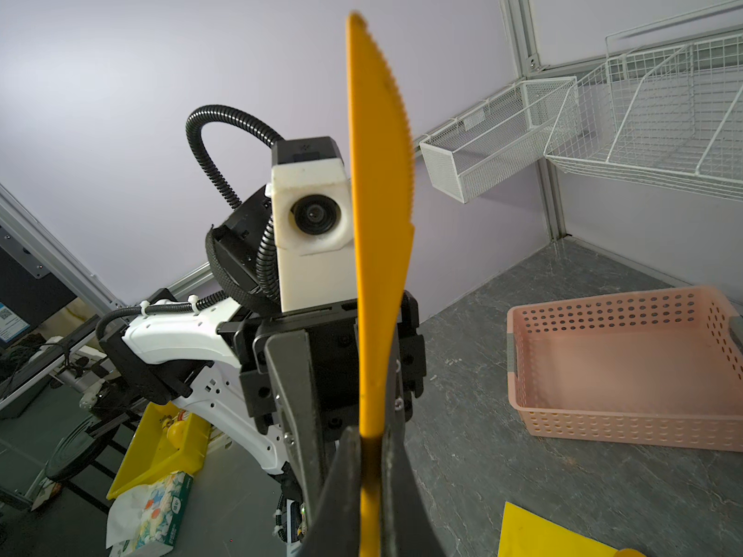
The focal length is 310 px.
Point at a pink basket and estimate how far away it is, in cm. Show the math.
Location: (648, 368)
Opposite edges: (651, 444), (662, 290)
Size in the image = sqrt((662 - 651)^2 + (444 - 290)^2) = 154 px
Real size: about 23.0 cm
Depth = focal length * real size / size in the image = 310 * 23.0 / 154 = 46.3 cm
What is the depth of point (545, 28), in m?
0.622
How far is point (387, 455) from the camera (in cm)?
7.9
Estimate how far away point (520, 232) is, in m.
0.847
